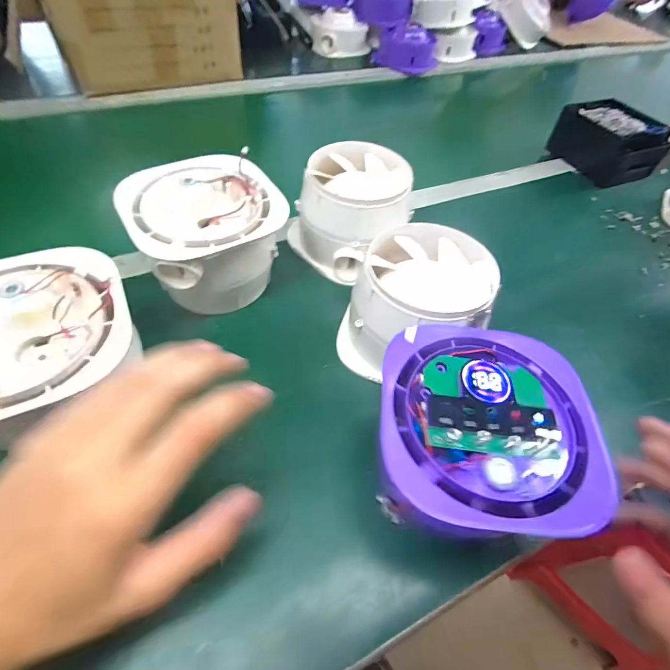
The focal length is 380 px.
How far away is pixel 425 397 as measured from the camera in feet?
0.822

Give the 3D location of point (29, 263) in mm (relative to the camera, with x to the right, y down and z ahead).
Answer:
(-236, -55, 295)

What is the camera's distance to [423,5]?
849mm

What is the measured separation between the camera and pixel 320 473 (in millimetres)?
375

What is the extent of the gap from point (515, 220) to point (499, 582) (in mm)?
914

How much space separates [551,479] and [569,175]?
1.911 feet

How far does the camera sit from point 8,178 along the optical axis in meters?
0.961

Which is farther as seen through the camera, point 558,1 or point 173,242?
point 558,1

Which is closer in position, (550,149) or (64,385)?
(64,385)

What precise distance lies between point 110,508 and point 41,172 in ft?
3.815

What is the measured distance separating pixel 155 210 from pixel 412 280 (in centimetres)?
23.8

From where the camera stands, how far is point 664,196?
1.973ft

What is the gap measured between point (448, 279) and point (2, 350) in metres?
0.341

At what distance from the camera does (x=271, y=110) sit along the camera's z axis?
33.59 inches

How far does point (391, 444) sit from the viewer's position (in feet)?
0.743

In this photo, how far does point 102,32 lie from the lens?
595mm

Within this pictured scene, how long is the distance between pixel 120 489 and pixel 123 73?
2.481ft

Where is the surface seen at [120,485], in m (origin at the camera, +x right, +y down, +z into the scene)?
(-0.086, 0.060, 0.152)

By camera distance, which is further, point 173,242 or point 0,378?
point 173,242

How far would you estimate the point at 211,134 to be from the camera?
87.0cm

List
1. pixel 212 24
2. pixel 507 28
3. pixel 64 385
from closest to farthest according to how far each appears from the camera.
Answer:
pixel 64 385 → pixel 212 24 → pixel 507 28

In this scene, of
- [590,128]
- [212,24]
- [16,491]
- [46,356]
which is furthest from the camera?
[212,24]

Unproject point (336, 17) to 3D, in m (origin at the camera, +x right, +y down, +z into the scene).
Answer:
(0.003, -0.706, 0.850)
